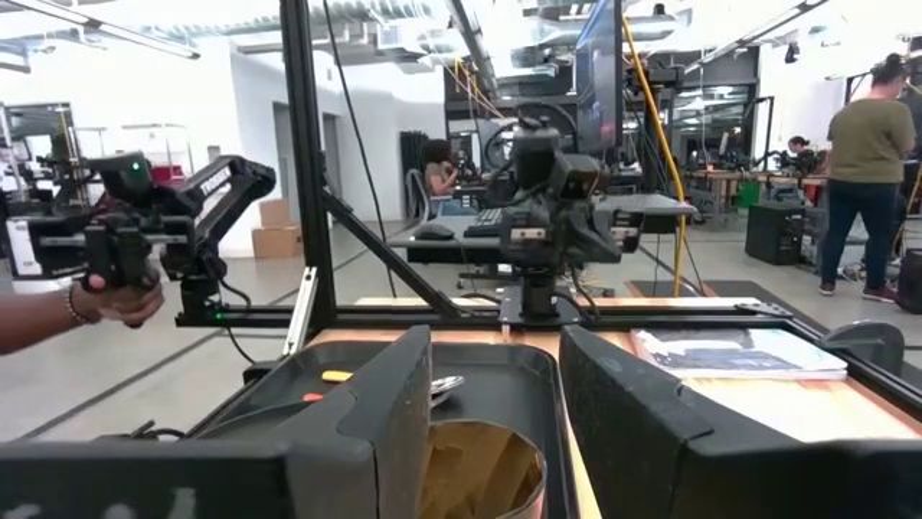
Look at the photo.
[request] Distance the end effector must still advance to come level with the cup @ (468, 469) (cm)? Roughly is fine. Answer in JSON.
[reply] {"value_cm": 12}
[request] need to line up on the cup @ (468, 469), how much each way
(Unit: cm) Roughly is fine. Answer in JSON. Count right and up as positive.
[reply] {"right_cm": 0, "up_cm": -16}
